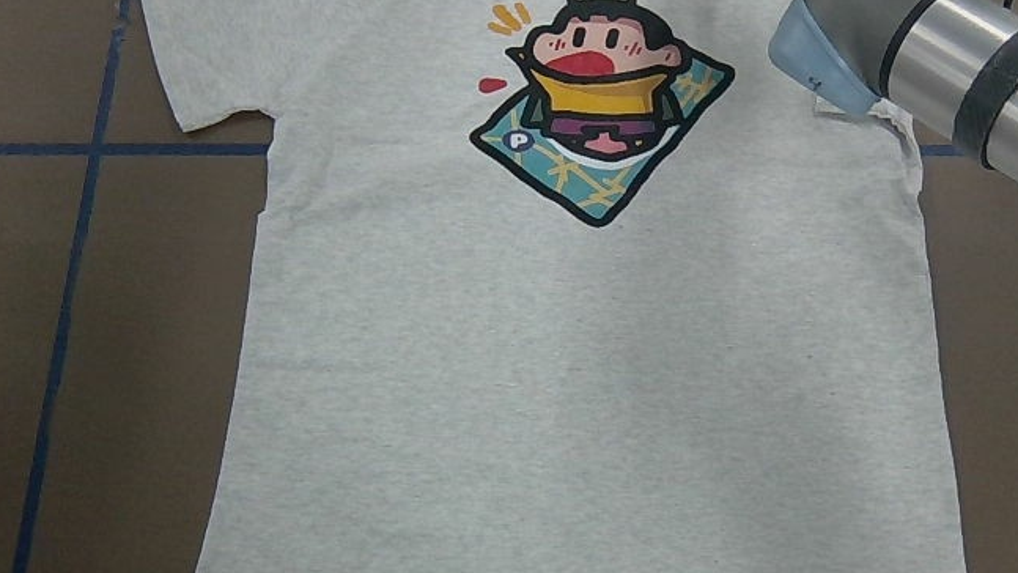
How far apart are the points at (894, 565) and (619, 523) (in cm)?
19.9
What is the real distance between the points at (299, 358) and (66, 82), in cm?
32.6
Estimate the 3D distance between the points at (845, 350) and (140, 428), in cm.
53.1
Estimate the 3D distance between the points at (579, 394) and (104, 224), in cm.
40.0
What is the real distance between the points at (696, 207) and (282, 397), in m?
0.35
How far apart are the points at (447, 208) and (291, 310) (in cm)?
14.4
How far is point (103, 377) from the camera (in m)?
0.83
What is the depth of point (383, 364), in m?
0.83
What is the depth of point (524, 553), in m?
0.79
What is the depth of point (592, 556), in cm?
78.2
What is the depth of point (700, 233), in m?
0.87
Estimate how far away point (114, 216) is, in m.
0.87
